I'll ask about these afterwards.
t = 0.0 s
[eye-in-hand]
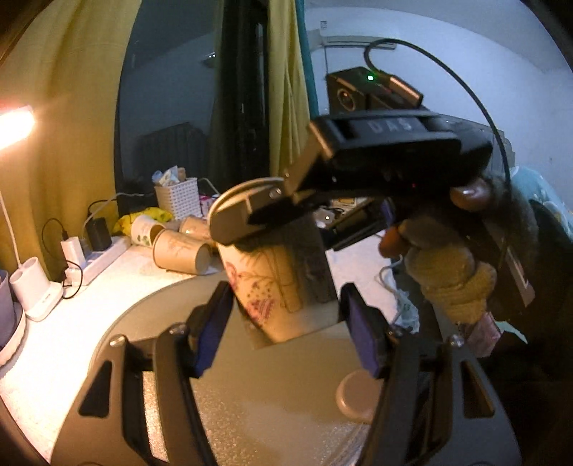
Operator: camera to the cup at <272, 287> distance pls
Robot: 99 millimeters.
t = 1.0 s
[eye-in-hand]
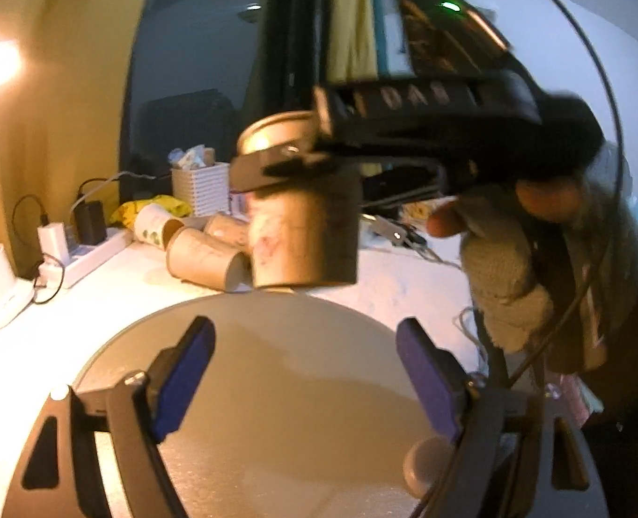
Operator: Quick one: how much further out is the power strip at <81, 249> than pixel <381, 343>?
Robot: 70 millimeters.
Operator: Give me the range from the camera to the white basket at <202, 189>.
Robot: 531 millimeters.
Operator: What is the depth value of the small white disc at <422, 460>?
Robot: 144 millimeters.
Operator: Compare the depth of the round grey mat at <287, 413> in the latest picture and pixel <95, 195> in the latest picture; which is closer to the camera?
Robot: The round grey mat at <287, 413> in the latest picture.
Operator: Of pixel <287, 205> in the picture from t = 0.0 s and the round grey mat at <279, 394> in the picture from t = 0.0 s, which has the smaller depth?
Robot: Pixel <287, 205> in the picture from t = 0.0 s.
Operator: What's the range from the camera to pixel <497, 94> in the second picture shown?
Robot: 69 millimeters.
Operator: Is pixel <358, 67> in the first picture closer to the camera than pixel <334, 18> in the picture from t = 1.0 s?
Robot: Yes.
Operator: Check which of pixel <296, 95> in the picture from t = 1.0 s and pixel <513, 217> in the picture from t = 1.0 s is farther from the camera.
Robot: Pixel <296, 95> in the picture from t = 1.0 s.
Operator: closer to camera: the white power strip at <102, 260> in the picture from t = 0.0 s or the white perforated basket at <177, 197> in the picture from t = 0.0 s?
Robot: The white power strip.
